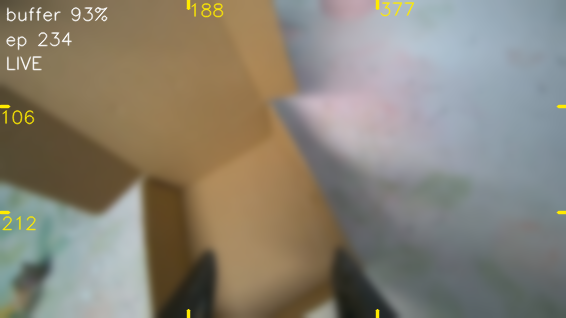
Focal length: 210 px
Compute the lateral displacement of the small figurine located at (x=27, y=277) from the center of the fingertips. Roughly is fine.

left 11 inches

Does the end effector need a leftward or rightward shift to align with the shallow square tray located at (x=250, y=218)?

left

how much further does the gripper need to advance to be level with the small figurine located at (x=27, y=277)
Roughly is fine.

about 4 inches

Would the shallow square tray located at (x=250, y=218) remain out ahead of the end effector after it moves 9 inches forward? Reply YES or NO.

NO

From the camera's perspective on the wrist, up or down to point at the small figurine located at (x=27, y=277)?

down

